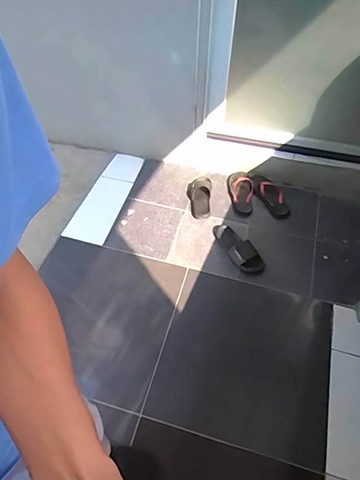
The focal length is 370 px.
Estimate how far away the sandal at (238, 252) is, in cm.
156.0
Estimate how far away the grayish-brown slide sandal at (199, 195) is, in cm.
175.3
